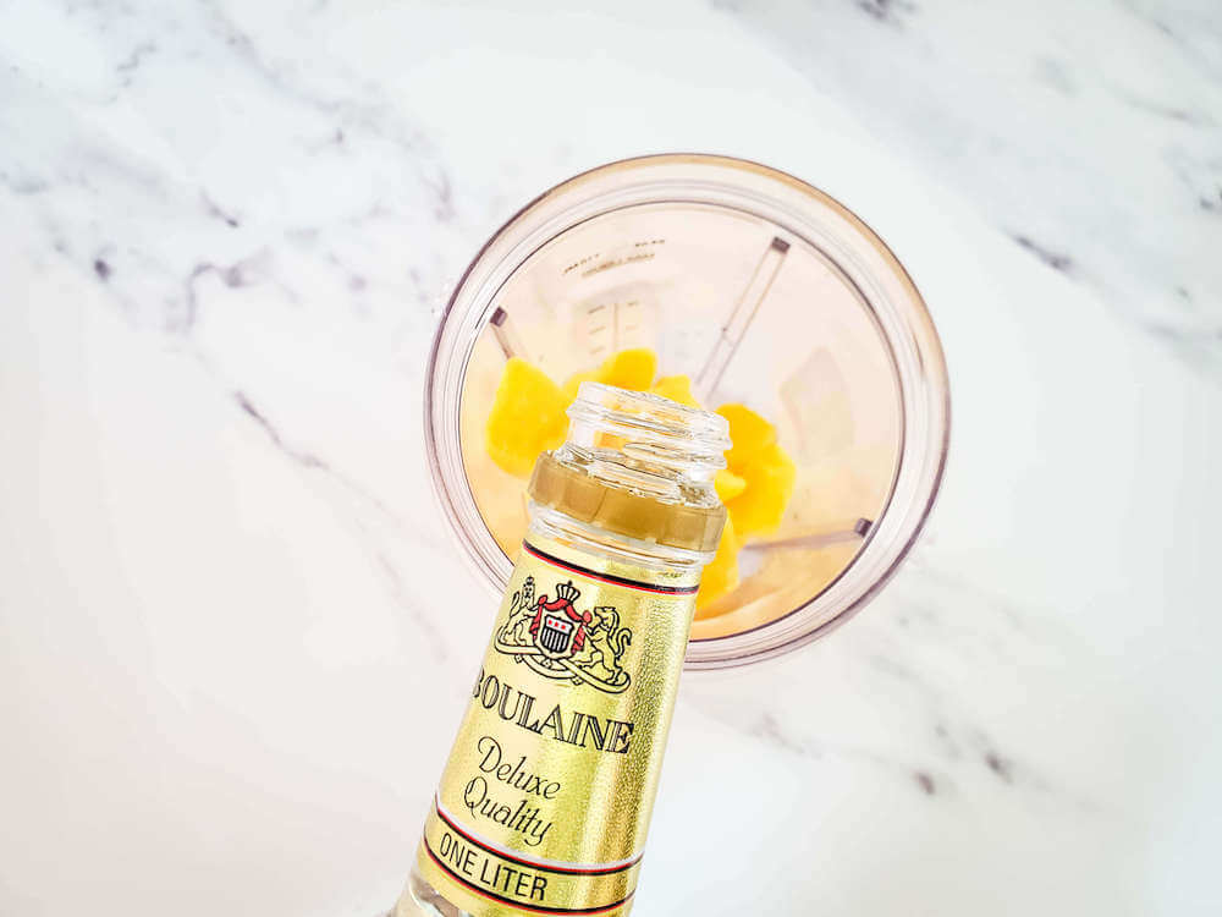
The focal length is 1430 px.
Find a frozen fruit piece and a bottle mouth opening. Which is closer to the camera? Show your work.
Frozen fruit piece: at (524, 417), depth ≈ 30.6 cm
Bottle mouth opening: at (648, 427), depth ≈ 23.6 cm
Depths: 23.6 < 30.6
Closer: bottle mouth opening
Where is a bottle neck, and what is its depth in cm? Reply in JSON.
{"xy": [633, 481], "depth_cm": 23.2}
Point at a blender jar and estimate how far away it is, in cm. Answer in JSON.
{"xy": [737, 341], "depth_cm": 32.2}
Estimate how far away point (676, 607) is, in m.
0.225
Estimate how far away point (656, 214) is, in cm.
31.4
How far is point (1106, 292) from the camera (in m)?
0.331
